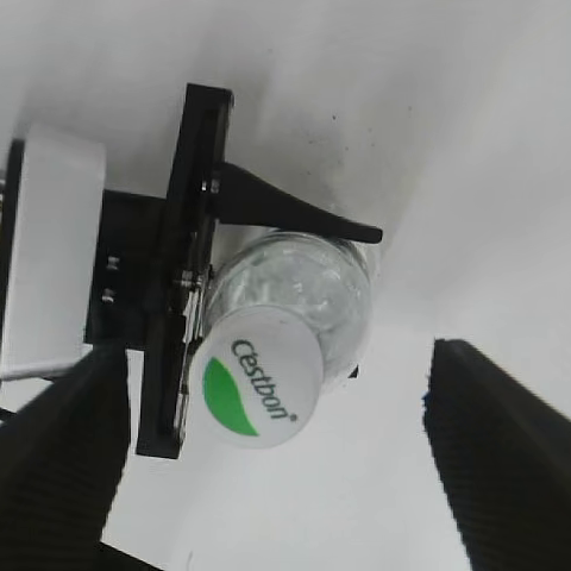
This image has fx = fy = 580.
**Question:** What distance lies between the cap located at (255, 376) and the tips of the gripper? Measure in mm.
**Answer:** 16 millimetres

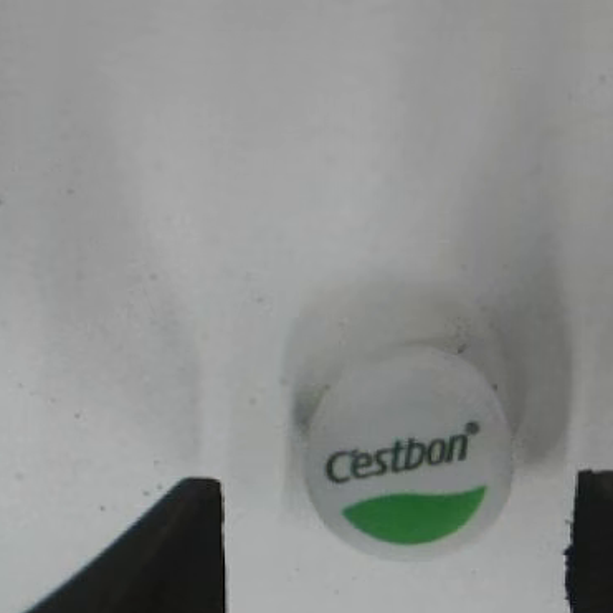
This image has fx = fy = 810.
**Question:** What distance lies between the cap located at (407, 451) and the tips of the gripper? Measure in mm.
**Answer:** 15 millimetres

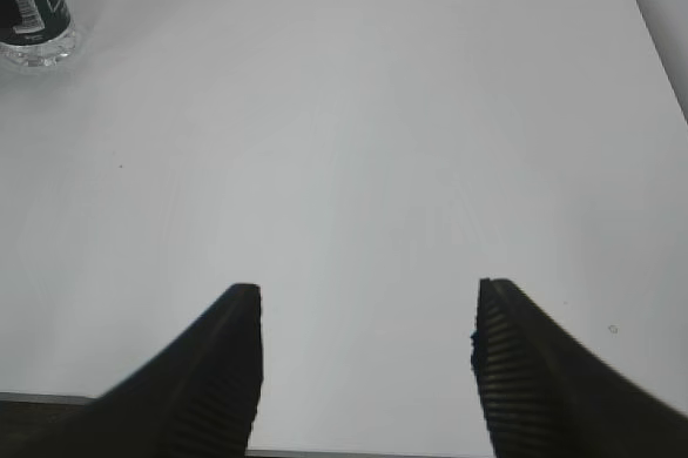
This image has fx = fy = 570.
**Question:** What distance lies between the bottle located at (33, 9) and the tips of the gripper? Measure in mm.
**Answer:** 394 millimetres

